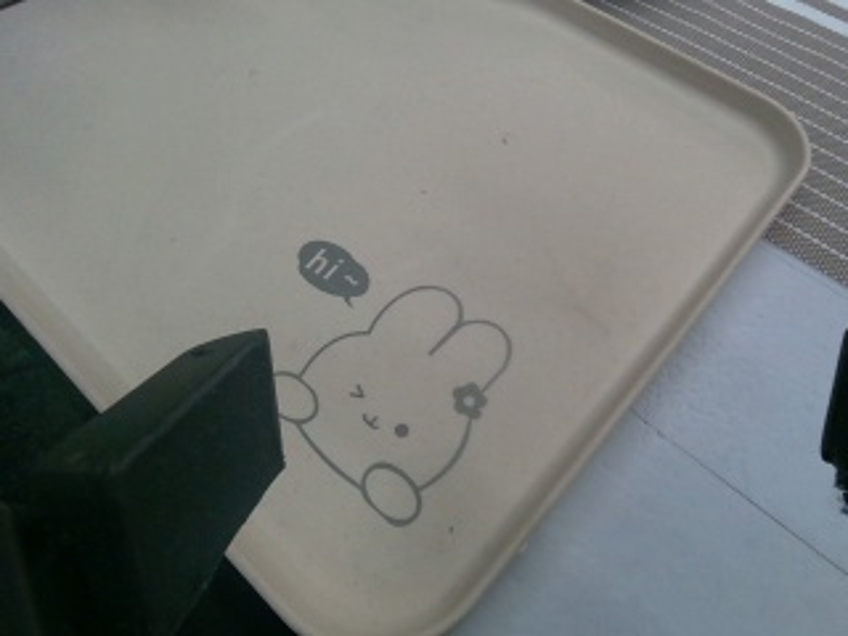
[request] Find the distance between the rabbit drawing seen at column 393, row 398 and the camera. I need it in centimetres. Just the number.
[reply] 19
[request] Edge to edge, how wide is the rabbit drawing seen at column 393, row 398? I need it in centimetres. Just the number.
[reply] 6
